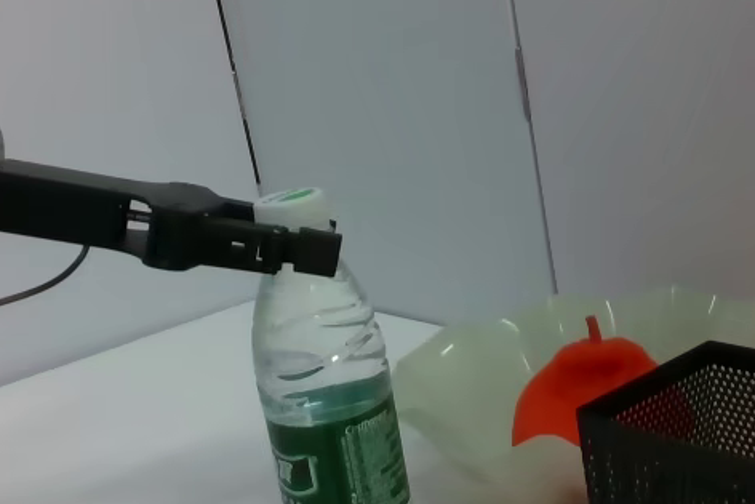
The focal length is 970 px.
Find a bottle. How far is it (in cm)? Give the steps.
Position in the image: (336, 450)
Edges: (270, 433), (395, 413)
Size in pixels = √((395 - 270)² + (433 - 413)²) = 127 px
True size ≈ 5.7 cm
Distance from the camera = focal length · true size / size in pixels = 970 · 5.7 / 127 = 43.5 cm
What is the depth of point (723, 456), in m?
0.27
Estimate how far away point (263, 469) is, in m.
0.58
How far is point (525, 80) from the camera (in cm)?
62.5
